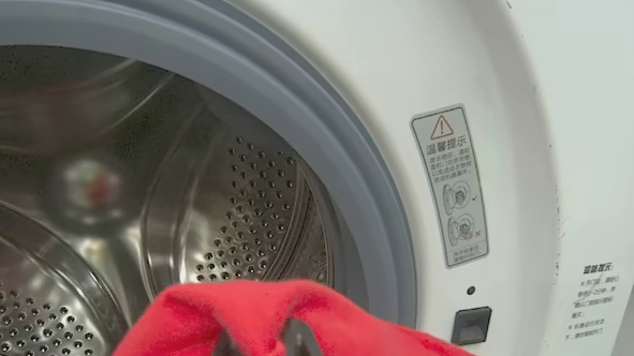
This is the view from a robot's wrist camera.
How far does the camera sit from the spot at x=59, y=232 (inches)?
approx. 21.5 inches
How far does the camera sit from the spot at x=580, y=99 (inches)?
approx. 9.9 inches
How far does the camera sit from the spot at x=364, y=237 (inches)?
approx. 9.7 inches
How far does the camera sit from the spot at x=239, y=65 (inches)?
approx. 8.2 inches
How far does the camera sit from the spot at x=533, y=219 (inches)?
approx. 10.7 inches
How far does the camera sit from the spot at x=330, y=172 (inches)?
approx. 9.2 inches
